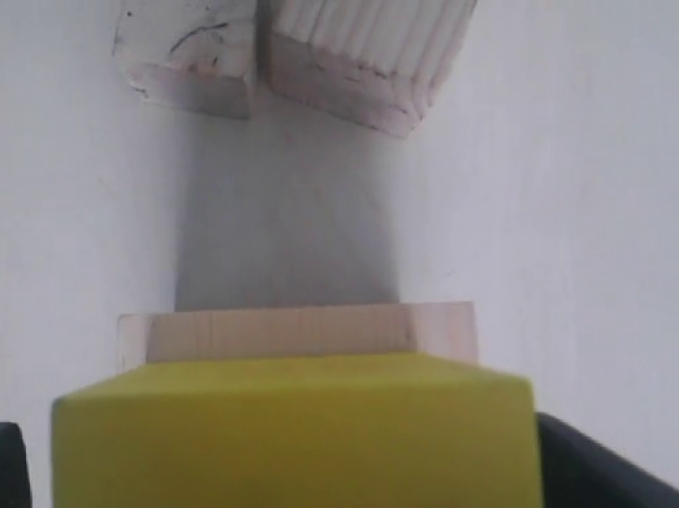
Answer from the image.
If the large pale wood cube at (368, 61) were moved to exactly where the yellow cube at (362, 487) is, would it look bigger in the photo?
yes
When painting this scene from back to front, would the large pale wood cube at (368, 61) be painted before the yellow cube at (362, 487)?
yes
